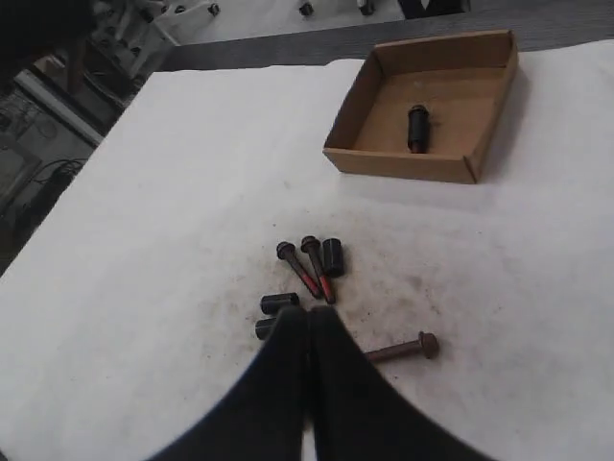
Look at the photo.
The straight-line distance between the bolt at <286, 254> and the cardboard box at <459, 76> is 10.5 in.
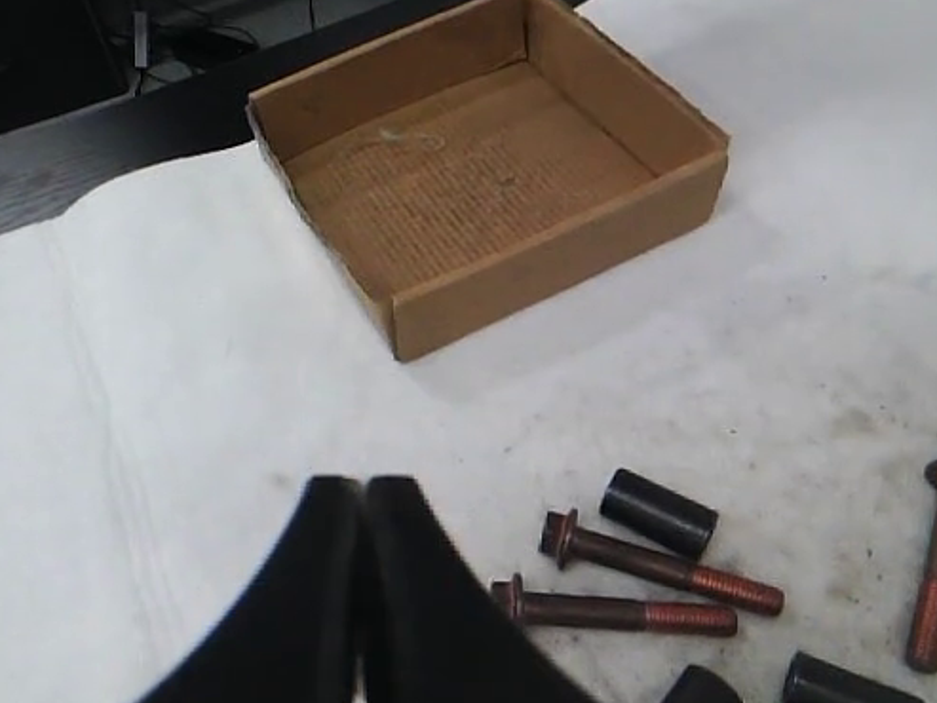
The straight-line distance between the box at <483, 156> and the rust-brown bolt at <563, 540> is 8.0 in.
